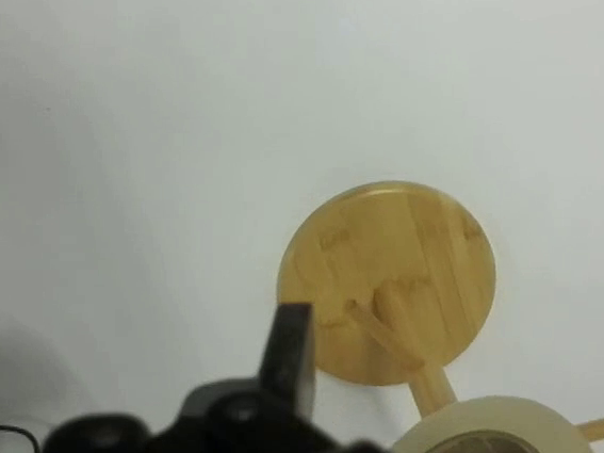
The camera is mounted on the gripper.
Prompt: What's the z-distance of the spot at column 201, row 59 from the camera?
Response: 515 mm

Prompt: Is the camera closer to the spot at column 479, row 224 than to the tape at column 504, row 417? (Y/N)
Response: N

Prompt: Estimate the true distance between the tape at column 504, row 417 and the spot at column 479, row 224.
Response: 266 mm

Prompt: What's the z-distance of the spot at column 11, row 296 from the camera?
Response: 561 mm

